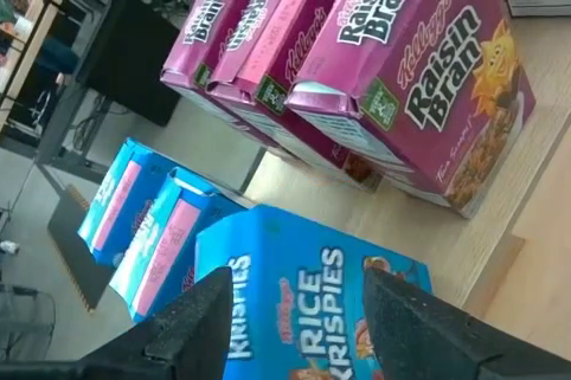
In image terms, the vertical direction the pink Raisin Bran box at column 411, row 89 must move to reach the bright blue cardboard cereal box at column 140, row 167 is down.
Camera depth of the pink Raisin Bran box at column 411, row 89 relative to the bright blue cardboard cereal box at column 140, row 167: closer.
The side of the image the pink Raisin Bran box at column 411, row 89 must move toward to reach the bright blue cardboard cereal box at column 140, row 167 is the left.
